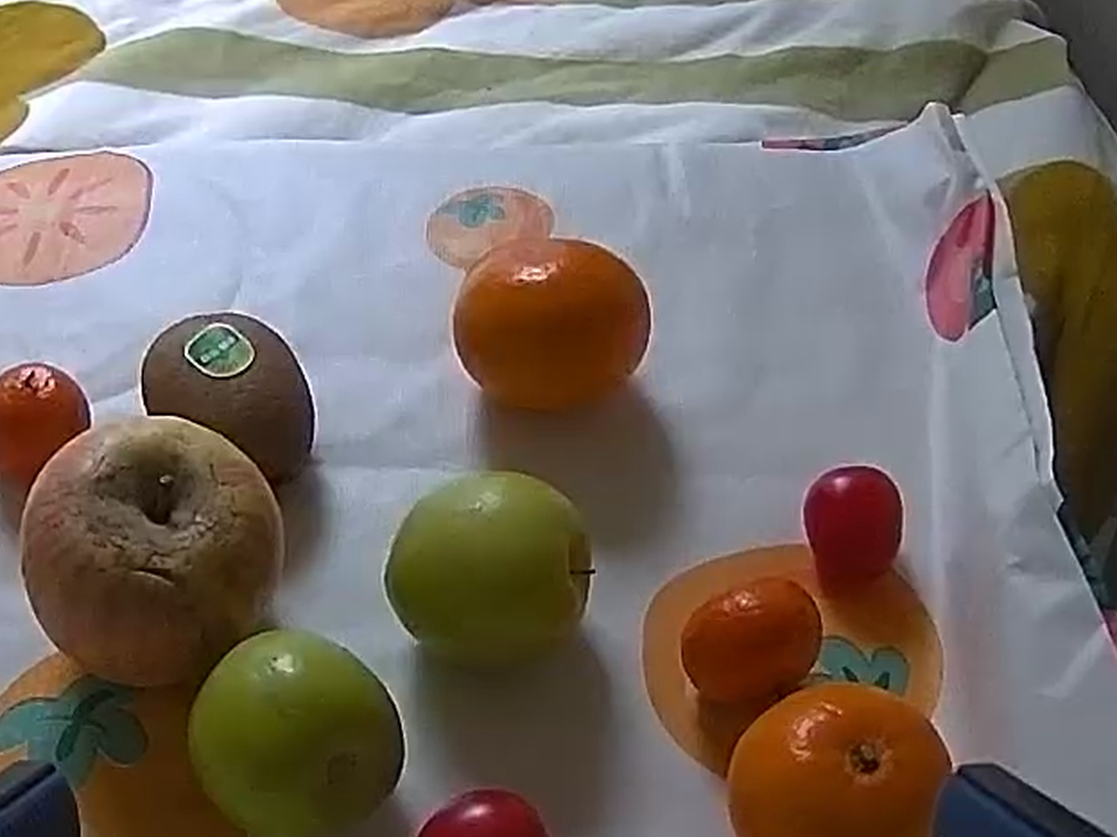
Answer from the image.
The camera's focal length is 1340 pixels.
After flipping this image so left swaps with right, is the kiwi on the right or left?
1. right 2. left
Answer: 1
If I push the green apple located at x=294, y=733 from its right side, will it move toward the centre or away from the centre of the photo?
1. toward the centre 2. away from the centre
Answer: 2
